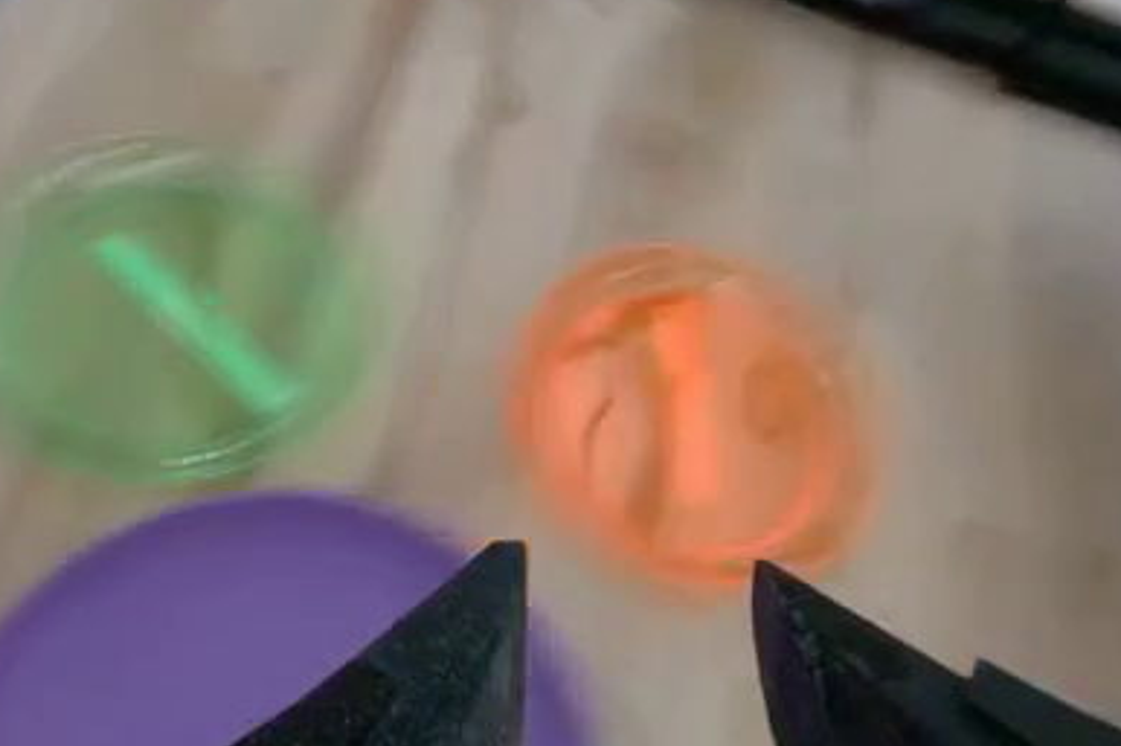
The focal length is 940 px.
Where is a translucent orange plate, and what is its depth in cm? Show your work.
Pixel: (689, 404)
Edge pixels: (538, 309), (856, 528)
Apparent size = √((856 - 538)² + (528 - 309)²) = 386 px
True size ≈ 15.6 cm
Distance = focal length · true size / apparent size = 940 · 15.6 / 386 = 38.0 cm
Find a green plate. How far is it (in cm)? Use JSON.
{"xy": [166, 312], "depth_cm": 35.3}
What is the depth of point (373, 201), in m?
0.40
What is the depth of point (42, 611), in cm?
27.9
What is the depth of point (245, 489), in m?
0.33
